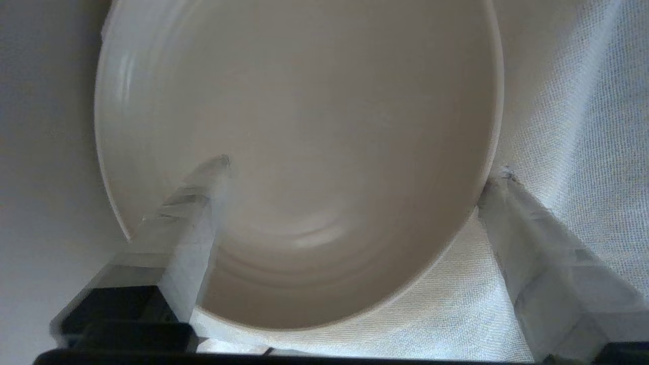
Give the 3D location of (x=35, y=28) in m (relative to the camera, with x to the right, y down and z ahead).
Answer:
(-0.169, -0.090, 0.186)

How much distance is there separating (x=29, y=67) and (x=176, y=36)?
9.2 cm

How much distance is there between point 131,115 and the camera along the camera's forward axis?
17.6 cm

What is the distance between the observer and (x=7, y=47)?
0.581 ft

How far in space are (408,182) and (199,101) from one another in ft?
0.39

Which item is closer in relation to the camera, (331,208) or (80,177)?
(331,208)

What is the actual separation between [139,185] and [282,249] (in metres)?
0.09

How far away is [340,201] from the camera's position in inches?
6.27

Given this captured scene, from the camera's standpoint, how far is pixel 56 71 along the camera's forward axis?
19.3 cm

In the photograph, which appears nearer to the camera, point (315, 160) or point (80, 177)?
point (315, 160)

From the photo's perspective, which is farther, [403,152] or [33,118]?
[33,118]

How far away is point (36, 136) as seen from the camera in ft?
0.60

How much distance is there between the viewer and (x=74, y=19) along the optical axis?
19.8 cm

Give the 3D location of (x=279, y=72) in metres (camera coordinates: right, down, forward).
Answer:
(-0.024, -0.057, 0.164)

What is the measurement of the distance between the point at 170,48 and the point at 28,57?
0.287ft

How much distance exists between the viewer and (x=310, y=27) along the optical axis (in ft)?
0.51

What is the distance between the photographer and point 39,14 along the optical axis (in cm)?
19.0

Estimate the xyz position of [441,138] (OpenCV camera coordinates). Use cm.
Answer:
(4.9, -2.0, 13.8)

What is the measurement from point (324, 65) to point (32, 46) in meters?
0.17

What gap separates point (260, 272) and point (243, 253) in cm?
1.3

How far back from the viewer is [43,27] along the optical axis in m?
0.19
